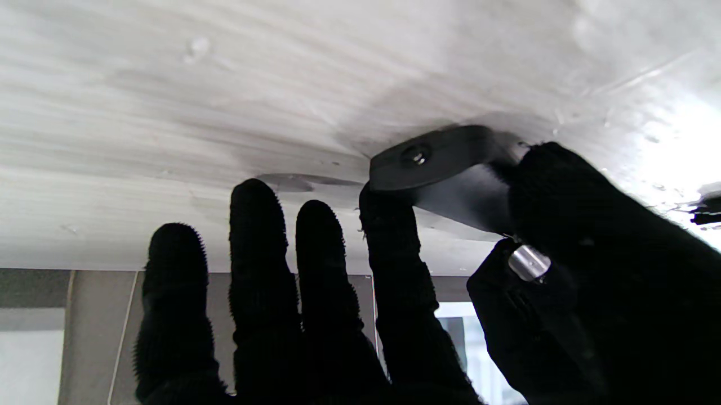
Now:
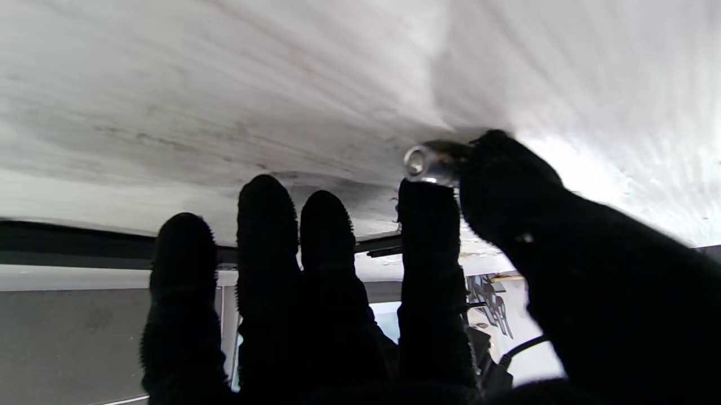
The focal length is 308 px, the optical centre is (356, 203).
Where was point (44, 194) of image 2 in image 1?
[655, 43]
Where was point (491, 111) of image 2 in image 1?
moved
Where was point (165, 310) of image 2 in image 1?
on the gripper
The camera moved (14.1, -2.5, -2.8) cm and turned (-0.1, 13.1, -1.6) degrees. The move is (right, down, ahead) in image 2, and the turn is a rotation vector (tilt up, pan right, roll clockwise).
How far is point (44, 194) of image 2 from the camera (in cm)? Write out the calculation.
Match in image 1: (655, 43)
Lens distortion: too large to triangulate
Depth ≈ 9.5 cm
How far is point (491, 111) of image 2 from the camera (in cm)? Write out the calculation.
Match in image 1: it moved, so can't triangulate
Depth ≈ 7.2 cm
